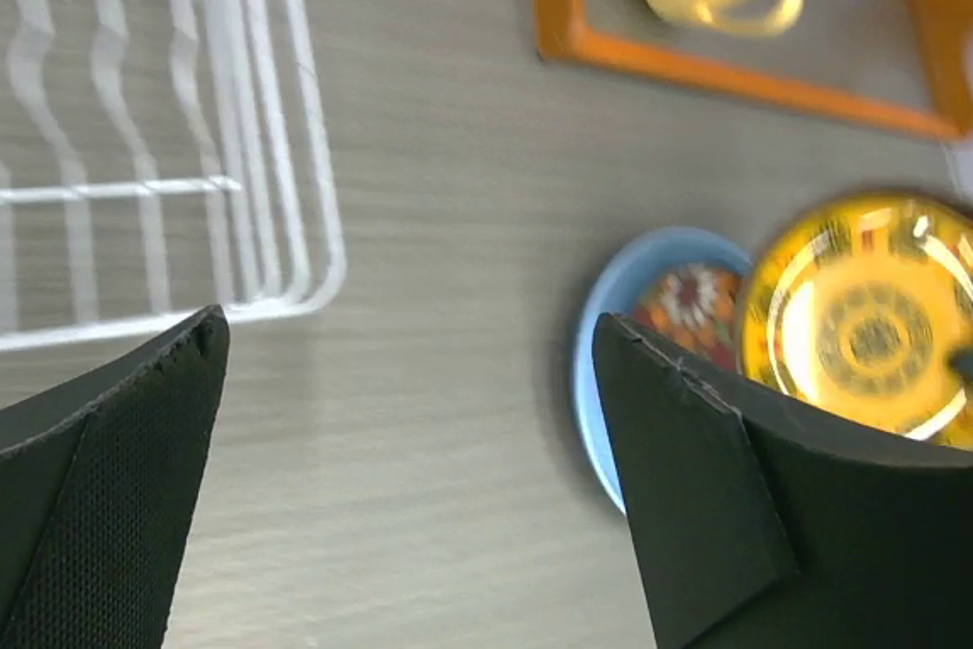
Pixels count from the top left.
Operator: Image-space vertical direction of the amber-yellow plate at (858, 300) relative to the dish rack at (109, 144): up or down?
A: down
B: up
Robot: A: down
Operator: For the amber-yellow plate at (858, 300), the stationary target, which direction must the dish rack at (109, 144) be moved horizontally in the image?
A: left
B: right
Robot: B: right
